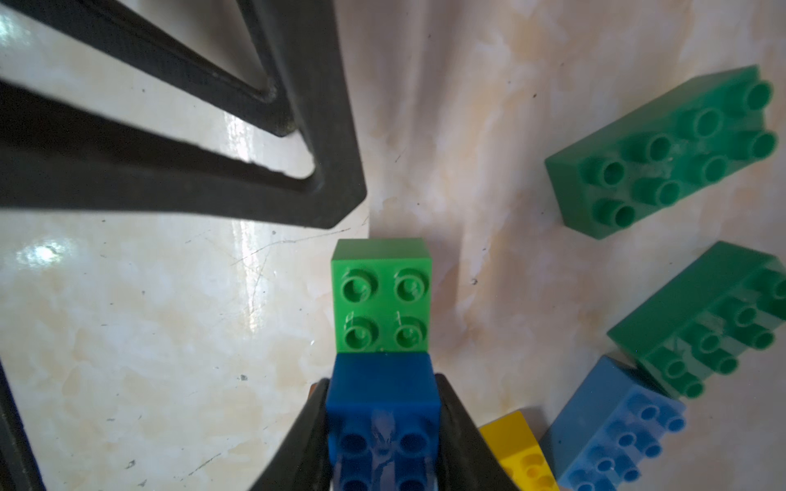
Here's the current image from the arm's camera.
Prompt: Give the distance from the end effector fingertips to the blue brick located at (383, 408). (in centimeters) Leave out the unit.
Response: 2.0

